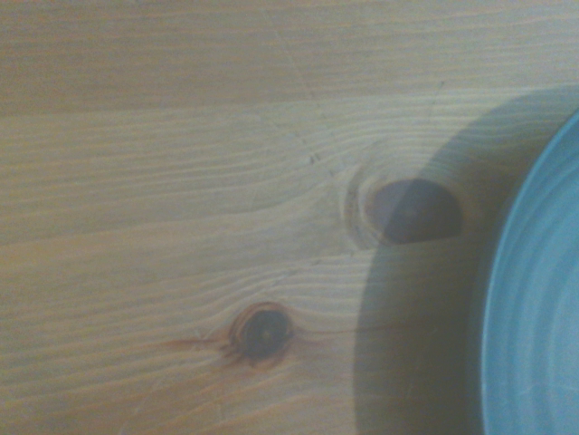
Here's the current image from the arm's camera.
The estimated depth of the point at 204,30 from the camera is 15.7 cm.
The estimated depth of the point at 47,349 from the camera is 13.4 cm.
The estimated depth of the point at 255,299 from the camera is 15.0 cm.
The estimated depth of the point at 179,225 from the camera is 14.7 cm.
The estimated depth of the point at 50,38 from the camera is 14.5 cm.
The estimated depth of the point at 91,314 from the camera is 13.8 cm.
